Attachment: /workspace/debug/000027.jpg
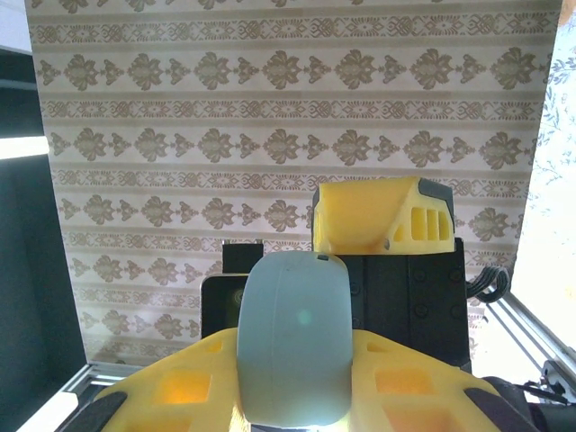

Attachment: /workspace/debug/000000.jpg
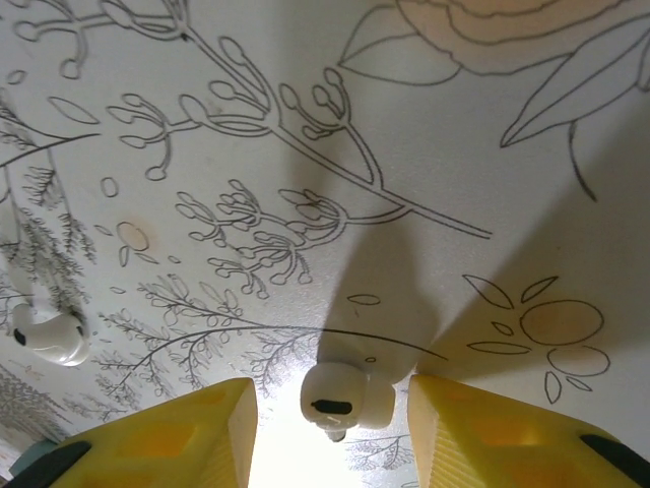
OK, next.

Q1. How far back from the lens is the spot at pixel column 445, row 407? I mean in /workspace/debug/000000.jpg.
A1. 7.3cm

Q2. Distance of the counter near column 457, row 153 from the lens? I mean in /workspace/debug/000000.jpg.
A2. 5.7cm

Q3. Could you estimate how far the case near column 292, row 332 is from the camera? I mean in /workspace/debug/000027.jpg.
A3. 7.4cm

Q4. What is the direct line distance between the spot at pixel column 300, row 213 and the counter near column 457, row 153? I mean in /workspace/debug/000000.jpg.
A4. 3.0cm

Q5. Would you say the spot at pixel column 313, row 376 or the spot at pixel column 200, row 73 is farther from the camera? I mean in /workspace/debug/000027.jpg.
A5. the spot at pixel column 200, row 73

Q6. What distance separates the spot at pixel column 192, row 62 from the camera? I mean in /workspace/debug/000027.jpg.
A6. 67.4cm

